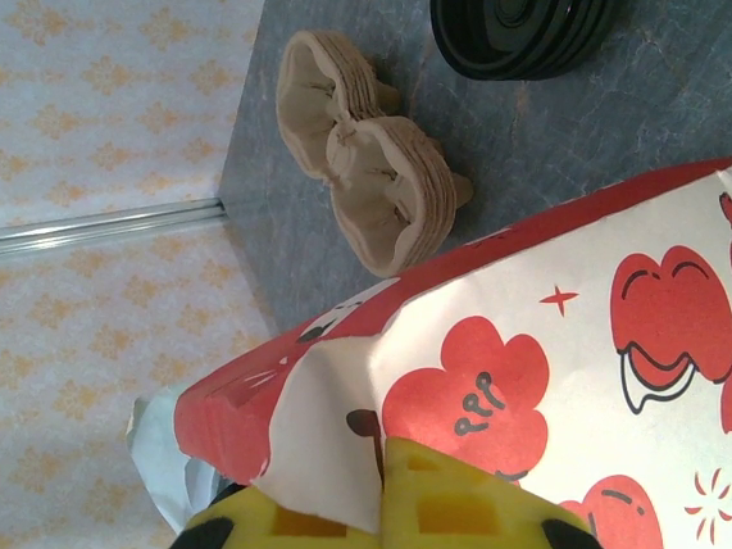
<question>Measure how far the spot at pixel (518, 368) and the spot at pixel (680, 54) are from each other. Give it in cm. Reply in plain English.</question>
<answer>Approximately 22.3 cm.</answer>
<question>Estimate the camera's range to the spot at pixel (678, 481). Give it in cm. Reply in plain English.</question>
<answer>Looks like 13.8 cm.</answer>
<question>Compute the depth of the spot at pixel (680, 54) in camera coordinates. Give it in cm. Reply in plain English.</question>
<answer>24.4 cm.</answer>
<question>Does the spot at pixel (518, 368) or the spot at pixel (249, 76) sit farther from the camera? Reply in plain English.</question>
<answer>The spot at pixel (249, 76) lies farther out.</answer>
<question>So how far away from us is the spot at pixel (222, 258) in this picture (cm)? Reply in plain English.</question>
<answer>I'd say 90.1 cm.</answer>
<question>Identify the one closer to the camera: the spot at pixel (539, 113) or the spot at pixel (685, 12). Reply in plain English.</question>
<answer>The spot at pixel (685, 12) is nearer.</answer>
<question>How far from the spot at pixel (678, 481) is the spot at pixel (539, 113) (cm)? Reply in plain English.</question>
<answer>Looks like 24.4 cm.</answer>
